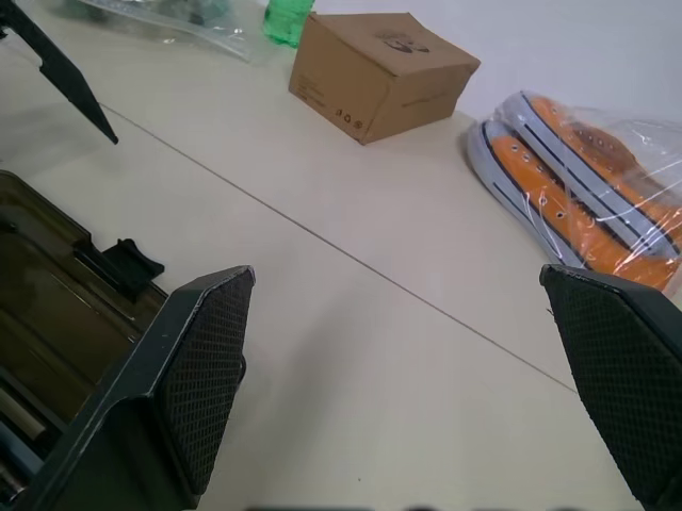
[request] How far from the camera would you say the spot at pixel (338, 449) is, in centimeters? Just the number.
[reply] 21.3
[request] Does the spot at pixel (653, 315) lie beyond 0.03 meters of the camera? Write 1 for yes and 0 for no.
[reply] 1
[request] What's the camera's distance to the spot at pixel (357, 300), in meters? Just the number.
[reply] 0.290
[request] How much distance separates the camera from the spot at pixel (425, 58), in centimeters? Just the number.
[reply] 46.6
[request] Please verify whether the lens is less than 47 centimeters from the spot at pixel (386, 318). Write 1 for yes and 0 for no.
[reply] 1
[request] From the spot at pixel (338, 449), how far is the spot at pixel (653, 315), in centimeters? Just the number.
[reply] 17.9
